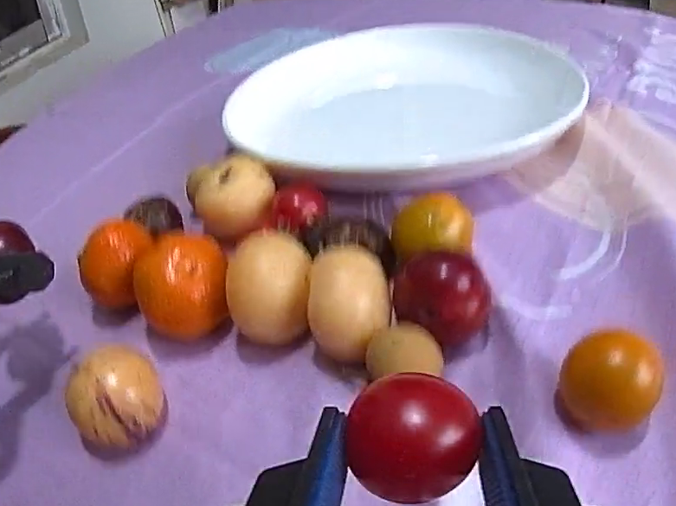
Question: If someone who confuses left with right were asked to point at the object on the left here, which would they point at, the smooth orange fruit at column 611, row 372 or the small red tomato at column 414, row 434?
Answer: the smooth orange fruit

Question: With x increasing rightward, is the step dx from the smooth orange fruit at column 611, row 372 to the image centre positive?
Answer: no

